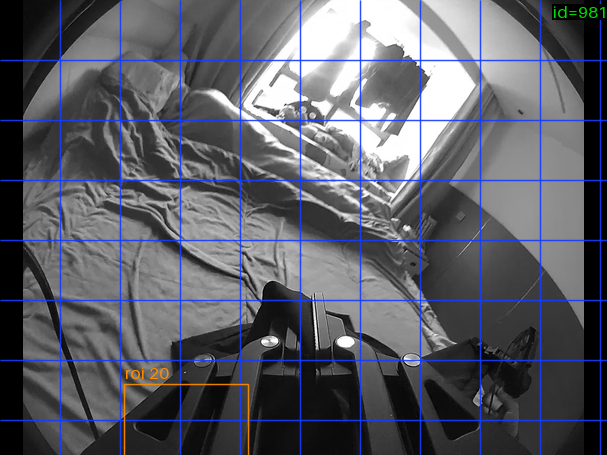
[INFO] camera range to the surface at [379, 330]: 569 mm
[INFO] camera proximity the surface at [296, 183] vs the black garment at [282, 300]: the black garment at [282, 300]
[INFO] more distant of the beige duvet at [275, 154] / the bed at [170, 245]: the beige duvet
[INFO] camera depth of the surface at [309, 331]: 93 mm
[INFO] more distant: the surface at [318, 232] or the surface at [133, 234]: the surface at [318, 232]
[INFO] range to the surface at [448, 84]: 1435 mm
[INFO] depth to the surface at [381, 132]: 1963 mm
